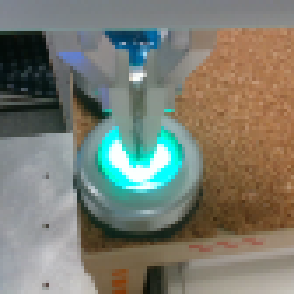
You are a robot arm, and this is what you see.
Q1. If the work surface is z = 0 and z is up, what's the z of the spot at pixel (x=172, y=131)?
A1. 3.4 cm

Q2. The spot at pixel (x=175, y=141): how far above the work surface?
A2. 4.0 cm

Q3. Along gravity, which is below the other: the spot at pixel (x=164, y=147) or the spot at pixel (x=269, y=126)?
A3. The spot at pixel (x=269, y=126)

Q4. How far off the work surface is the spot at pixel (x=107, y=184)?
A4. 3.4 cm

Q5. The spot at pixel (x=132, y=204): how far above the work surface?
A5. 3.1 cm

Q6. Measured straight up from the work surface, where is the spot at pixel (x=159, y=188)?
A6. 3.4 cm

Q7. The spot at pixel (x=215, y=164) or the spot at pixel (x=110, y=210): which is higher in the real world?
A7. The spot at pixel (x=110, y=210)

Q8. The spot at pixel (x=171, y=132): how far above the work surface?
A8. 4.0 cm

